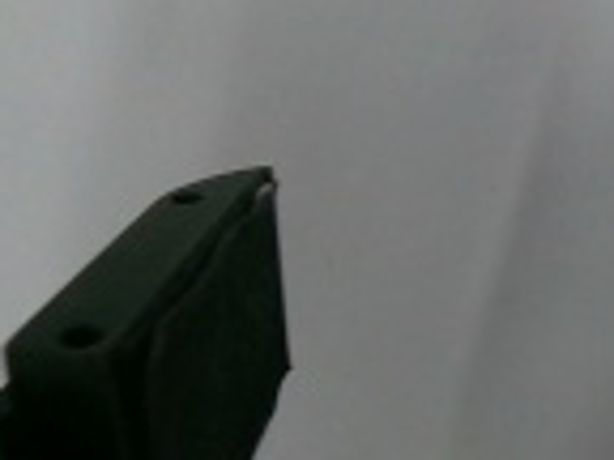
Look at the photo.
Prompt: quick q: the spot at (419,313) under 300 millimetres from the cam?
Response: yes

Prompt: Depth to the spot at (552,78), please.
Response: 128 millimetres

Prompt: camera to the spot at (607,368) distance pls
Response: 131 millimetres

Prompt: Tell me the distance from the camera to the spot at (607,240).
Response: 128 millimetres

